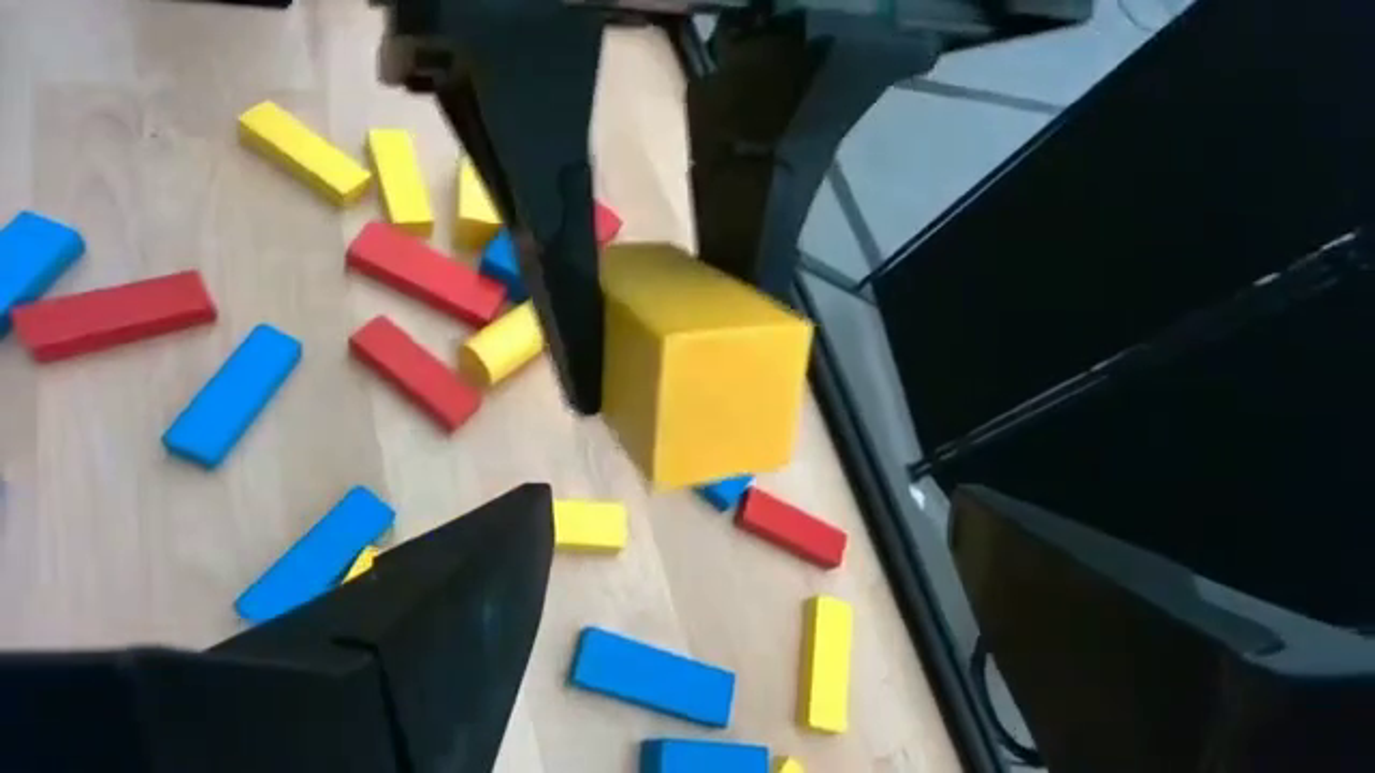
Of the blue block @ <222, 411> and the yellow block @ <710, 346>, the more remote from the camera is the blue block.
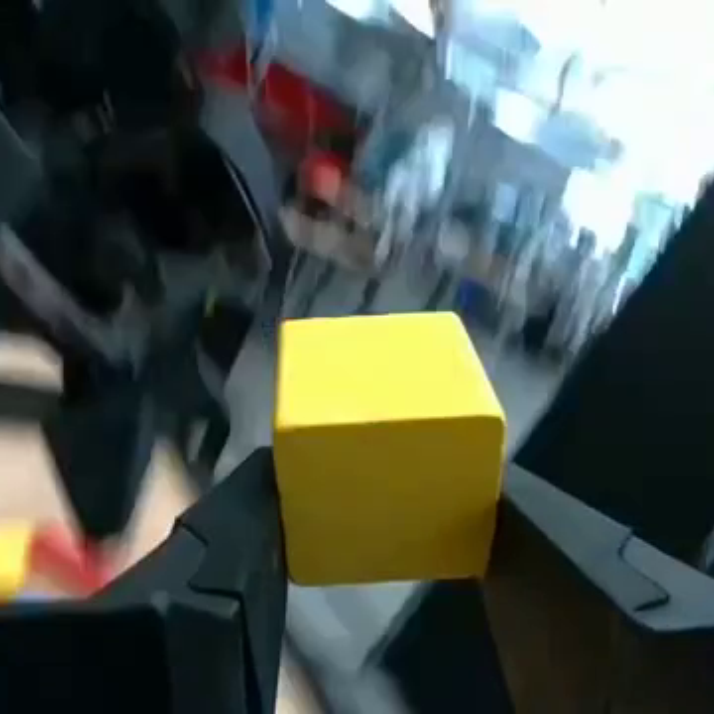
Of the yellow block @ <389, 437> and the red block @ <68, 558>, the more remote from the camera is the red block.
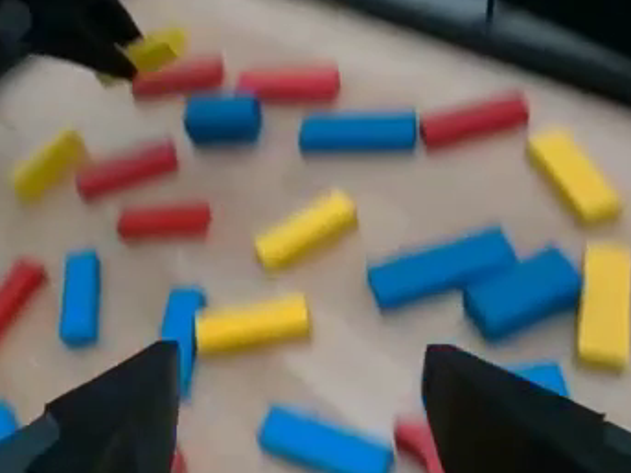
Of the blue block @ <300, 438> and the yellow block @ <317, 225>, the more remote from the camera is the yellow block.
